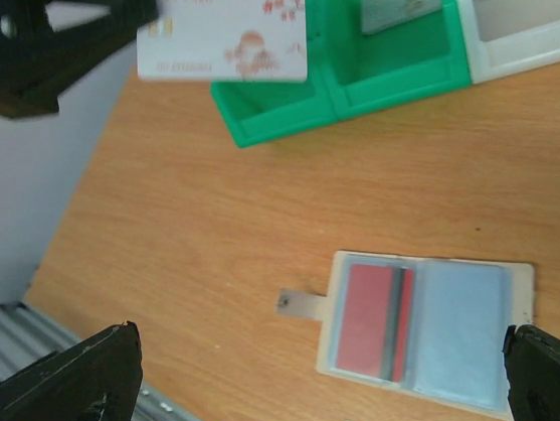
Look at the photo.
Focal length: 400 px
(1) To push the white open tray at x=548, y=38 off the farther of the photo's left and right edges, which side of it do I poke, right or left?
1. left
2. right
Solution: 2. right
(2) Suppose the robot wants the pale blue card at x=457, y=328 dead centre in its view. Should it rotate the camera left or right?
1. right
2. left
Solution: 1. right
